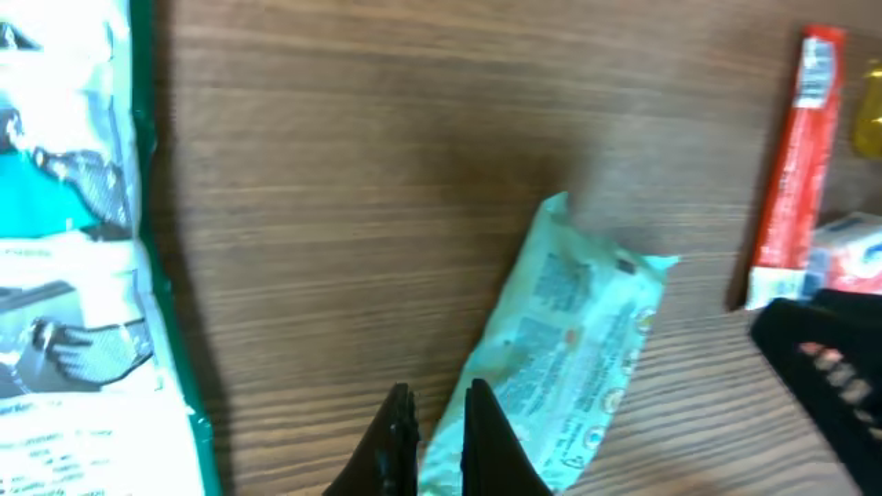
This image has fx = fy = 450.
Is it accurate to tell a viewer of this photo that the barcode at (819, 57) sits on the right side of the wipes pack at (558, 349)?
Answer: Yes.
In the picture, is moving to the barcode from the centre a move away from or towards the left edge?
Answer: Away from.
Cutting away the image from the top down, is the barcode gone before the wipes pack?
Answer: Yes.
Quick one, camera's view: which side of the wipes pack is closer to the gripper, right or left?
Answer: Left.
